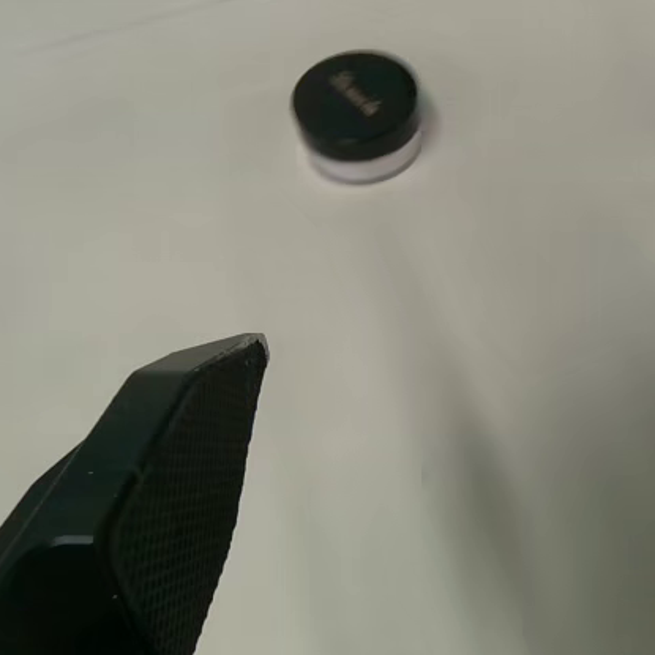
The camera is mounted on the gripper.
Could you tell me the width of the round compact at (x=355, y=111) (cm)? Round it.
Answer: 5 centimetres
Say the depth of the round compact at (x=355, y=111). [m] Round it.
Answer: 0.26 metres
